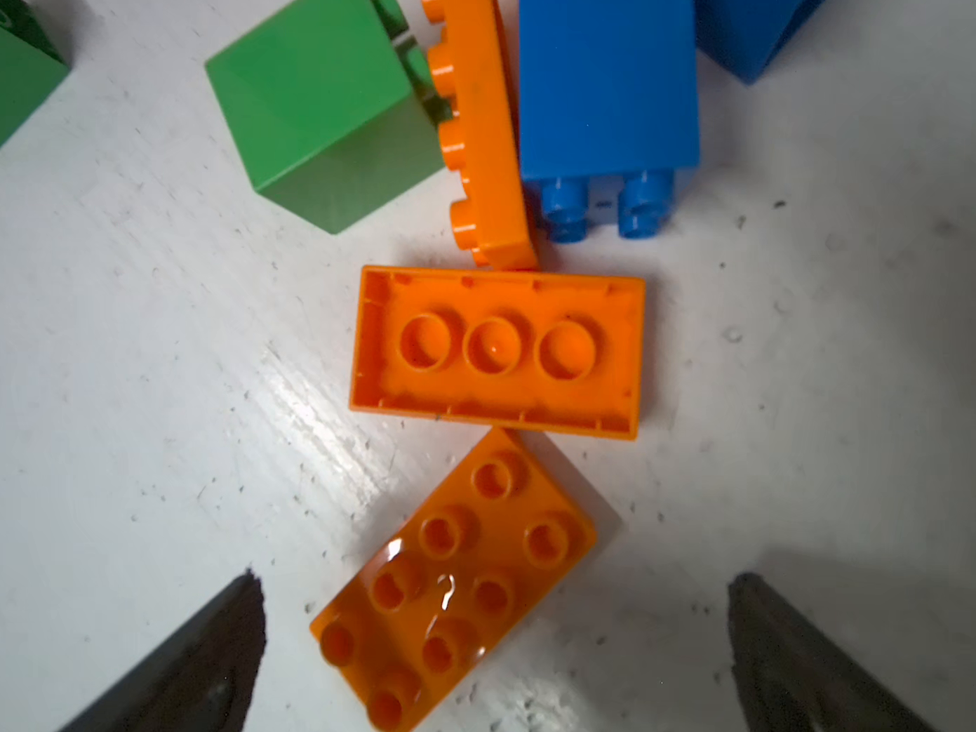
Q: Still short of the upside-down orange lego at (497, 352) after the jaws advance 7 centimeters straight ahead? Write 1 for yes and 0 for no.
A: 0
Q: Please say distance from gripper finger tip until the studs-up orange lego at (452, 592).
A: roughly 1.3 centimeters
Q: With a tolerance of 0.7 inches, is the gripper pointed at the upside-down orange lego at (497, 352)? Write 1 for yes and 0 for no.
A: 0
